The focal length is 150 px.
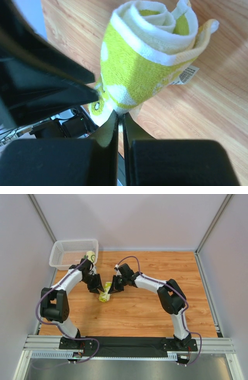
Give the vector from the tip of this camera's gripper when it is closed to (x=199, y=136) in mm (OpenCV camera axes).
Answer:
(93, 32, 28)

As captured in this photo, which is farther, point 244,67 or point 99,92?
point 99,92

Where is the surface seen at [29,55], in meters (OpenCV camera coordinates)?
(-0.072, -0.028, 0.115)

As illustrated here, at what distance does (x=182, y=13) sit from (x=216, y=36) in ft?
0.130

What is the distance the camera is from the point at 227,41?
0.401 feet

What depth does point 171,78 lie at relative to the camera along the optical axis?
0.104 metres

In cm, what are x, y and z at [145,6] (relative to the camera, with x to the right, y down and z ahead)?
(1.7, -6.1, 10.6)

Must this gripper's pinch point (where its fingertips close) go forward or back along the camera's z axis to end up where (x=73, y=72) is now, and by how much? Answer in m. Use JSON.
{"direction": "forward", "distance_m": 0.028}

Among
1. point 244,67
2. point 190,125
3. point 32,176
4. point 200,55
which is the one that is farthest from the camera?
point 190,125

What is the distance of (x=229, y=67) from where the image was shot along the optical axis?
0.128 meters

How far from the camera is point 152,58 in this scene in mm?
89

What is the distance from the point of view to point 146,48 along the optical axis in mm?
88

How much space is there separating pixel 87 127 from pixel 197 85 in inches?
14.45

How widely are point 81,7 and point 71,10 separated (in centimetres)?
4.7

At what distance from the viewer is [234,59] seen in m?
0.123

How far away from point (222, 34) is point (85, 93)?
0.431 feet

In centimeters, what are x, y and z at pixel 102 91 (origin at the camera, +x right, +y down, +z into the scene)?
(-1.8, -0.1, 14.3)

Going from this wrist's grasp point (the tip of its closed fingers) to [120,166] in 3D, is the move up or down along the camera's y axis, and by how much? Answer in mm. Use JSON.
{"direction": "down", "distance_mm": 177}

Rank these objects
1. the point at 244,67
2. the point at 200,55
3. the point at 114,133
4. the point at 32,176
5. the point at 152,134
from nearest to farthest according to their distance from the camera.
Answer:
the point at 32,176, the point at 114,133, the point at 244,67, the point at 200,55, the point at 152,134

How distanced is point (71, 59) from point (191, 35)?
0.126 m

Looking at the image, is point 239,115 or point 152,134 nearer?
point 239,115

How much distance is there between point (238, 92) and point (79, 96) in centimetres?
14.5

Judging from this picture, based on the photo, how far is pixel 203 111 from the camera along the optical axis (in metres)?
0.162

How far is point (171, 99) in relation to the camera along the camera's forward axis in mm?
190

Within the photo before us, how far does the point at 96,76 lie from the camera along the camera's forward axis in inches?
12.70

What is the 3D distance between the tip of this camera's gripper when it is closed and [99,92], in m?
0.031

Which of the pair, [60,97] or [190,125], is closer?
[60,97]
